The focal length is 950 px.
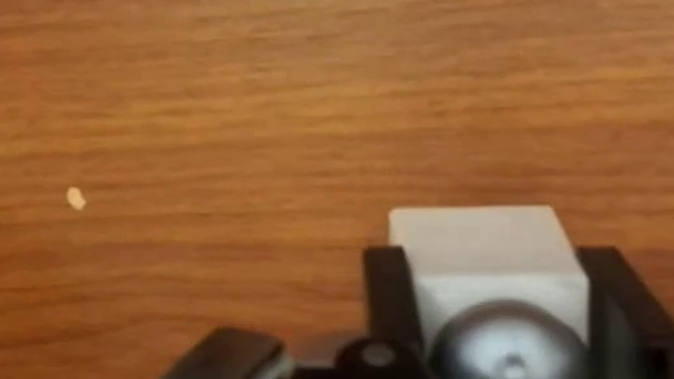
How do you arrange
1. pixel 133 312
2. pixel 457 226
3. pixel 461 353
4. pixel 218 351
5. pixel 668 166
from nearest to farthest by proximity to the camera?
pixel 218 351
pixel 461 353
pixel 457 226
pixel 668 166
pixel 133 312

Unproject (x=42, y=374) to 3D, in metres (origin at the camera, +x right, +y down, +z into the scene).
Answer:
(-0.081, 0.051, 0.260)

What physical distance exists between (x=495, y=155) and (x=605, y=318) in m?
0.084

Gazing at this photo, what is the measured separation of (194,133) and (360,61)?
0.153ft

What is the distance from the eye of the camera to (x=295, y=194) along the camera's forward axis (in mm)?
241

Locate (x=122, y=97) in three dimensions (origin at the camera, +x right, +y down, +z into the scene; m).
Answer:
(-0.055, -0.024, 0.247)

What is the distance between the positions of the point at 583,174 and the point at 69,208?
133 millimetres

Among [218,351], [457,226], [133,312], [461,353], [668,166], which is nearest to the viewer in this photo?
[218,351]

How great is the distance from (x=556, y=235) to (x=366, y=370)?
6.4 cm

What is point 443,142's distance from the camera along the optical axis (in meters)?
0.233

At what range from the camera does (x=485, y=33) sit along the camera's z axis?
22.9 cm

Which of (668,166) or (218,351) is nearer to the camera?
(218,351)

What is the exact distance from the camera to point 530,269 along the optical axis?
159 millimetres

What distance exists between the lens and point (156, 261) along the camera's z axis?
0.251m

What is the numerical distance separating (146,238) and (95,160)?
2.4 cm

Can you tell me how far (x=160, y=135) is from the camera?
247mm

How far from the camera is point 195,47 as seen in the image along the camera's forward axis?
0.242m

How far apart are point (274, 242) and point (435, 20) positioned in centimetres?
6.9

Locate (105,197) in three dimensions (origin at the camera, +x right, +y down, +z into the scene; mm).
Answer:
(-61, 2, 251)

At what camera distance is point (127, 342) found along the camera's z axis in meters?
0.255

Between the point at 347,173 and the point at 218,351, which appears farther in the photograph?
the point at 347,173

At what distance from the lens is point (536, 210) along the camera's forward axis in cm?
18.6

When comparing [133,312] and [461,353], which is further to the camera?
[133,312]
